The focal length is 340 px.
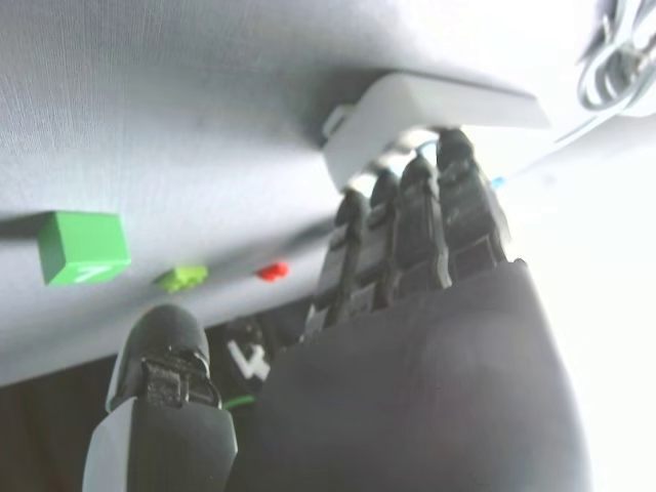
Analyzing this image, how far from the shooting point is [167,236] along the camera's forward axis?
0.792 ft

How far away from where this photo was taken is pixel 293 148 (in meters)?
0.203

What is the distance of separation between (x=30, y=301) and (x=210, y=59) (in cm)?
24.6

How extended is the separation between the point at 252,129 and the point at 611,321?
663mm

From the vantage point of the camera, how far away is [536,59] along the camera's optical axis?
22.6 centimetres

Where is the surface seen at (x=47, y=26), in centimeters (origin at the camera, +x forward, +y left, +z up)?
(8.8, 8.2, 6.4)

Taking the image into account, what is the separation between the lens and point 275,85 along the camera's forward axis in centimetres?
14.9

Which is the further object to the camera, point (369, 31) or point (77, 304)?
point (77, 304)

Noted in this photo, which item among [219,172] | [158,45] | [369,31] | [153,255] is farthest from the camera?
[153,255]

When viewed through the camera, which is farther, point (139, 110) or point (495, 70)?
point (495, 70)

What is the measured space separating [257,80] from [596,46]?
25.3 centimetres

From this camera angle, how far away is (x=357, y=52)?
5.99 inches

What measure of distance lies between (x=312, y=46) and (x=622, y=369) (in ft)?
2.313

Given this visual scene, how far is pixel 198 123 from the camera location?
150mm

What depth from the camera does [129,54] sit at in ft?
0.351

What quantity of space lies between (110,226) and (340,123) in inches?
5.41

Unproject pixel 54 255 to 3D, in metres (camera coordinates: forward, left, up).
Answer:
(0.161, 0.143, 0.003)

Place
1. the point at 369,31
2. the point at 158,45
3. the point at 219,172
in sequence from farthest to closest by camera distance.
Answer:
the point at 219,172
the point at 369,31
the point at 158,45

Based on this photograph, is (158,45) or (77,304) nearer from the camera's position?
(158,45)

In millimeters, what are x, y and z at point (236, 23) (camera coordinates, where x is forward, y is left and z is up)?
(113, 39, 81)

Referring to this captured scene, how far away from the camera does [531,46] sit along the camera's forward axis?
207mm

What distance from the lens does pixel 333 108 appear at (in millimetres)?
183

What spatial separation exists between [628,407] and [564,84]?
58.0 centimetres
